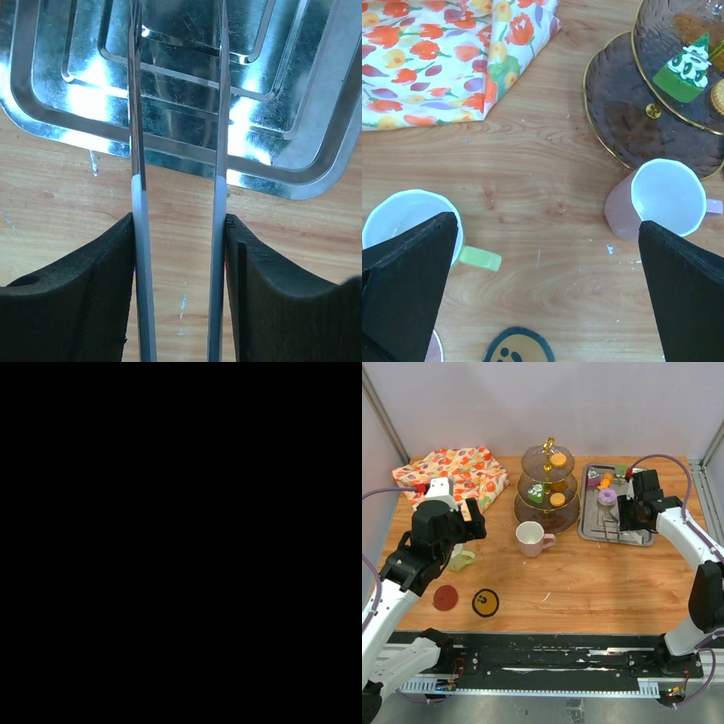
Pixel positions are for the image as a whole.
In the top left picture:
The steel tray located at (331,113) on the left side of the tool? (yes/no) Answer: No.
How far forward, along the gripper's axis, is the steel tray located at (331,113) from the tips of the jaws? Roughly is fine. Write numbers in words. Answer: One hundred nine millimetres.
